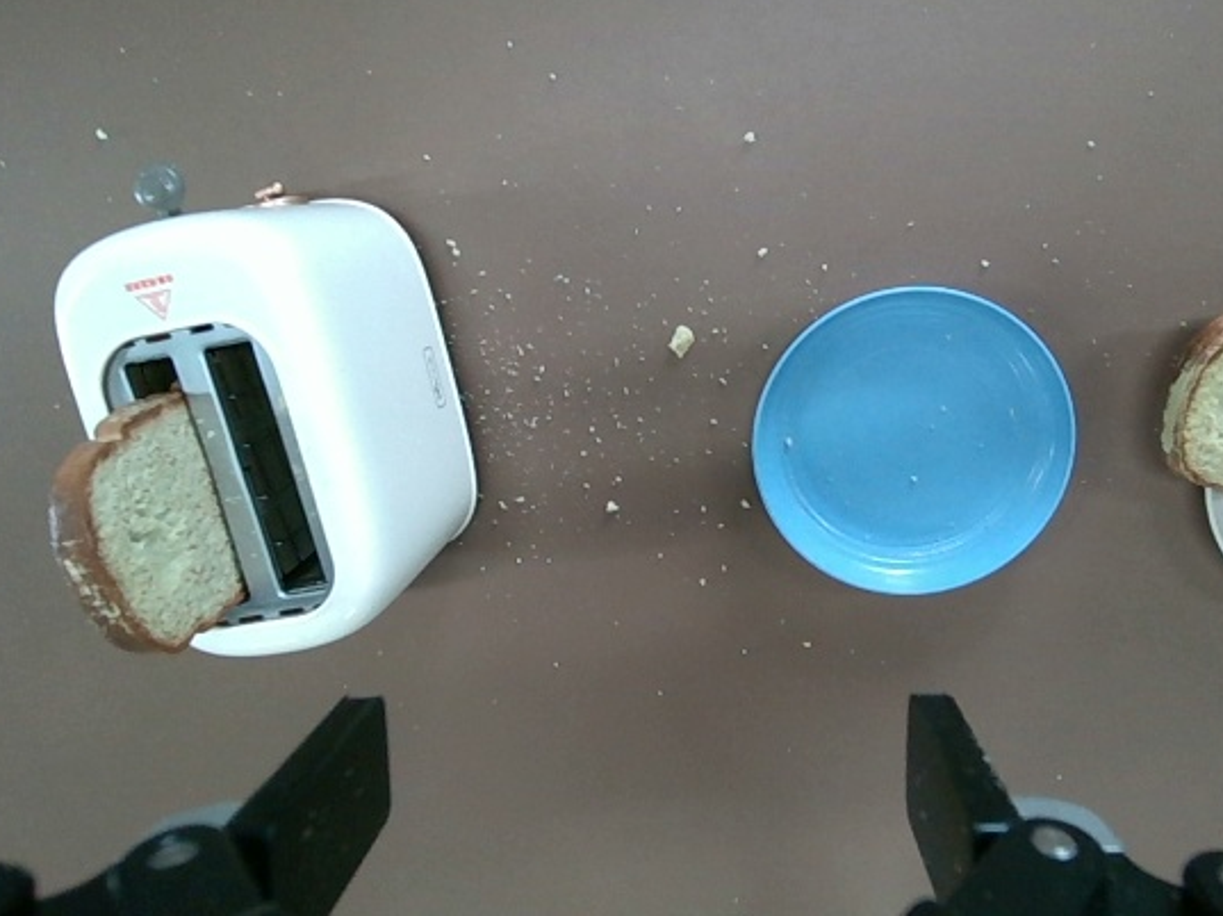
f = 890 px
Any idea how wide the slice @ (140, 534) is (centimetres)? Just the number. 7.8
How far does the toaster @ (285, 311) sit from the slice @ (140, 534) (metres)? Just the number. 0.115
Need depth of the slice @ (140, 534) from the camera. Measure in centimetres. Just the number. 38.1
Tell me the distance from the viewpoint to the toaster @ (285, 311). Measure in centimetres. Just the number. 40.8
